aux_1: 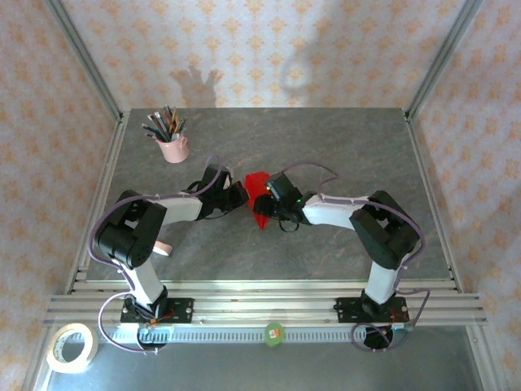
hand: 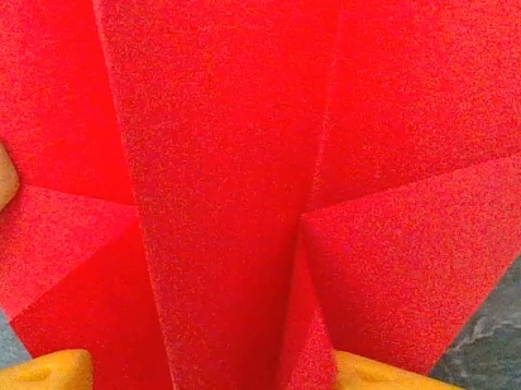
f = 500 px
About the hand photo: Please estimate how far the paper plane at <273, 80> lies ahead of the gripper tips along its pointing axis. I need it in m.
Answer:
0.021
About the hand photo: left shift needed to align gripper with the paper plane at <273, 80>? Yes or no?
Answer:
No
